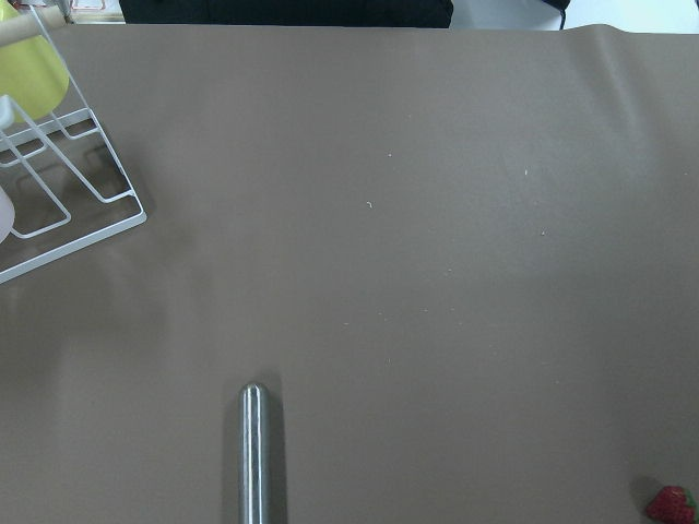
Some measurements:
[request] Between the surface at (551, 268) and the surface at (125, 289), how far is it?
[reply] 39.8 centimetres
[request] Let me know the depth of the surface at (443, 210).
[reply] 51.2 centimetres
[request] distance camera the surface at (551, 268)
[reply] 50.2 centimetres
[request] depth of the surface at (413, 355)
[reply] 45.0 centimetres
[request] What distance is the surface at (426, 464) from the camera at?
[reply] 41.6 centimetres
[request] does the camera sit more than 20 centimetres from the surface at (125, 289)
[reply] yes
